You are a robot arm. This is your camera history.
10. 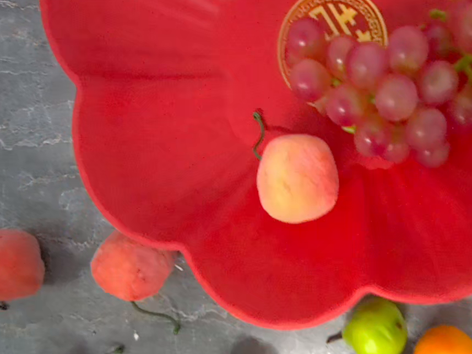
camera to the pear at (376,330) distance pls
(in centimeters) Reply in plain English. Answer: About 16 cm from the camera.
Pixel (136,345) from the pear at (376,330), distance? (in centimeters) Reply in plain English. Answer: ~16 cm
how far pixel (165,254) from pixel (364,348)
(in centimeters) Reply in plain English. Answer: Looks like 12 cm.
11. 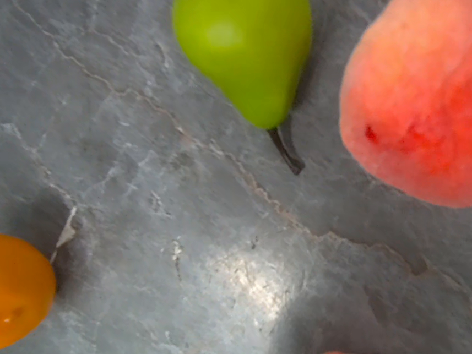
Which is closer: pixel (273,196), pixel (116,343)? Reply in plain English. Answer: Pixel (273,196), I think.
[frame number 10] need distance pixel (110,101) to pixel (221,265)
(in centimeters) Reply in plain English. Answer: Somewhere around 9 cm.
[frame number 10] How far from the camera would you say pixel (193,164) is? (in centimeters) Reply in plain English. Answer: It's roughly 21 cm from the lens.
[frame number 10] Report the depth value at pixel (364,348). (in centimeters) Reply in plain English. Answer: I'd say 17 cm.
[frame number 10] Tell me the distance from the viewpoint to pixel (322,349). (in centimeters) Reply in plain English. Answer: Pixel (322,349) sits about 20 cm away.
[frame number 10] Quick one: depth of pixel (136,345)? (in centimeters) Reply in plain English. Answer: About 25 cm.
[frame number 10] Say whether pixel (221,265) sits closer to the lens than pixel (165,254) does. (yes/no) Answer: yes
